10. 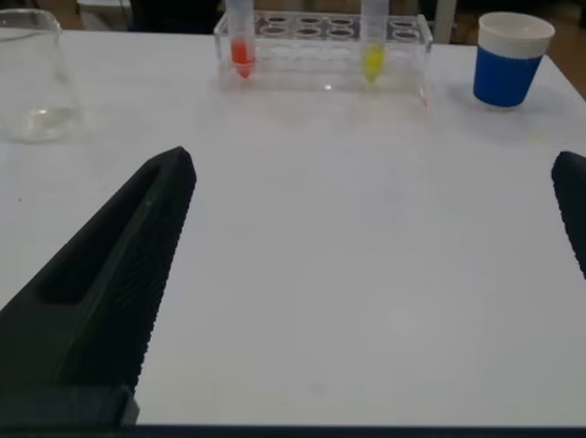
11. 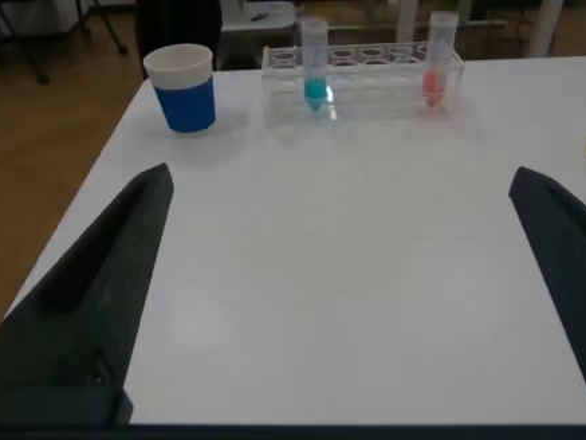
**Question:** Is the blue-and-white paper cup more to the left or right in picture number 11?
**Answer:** Left

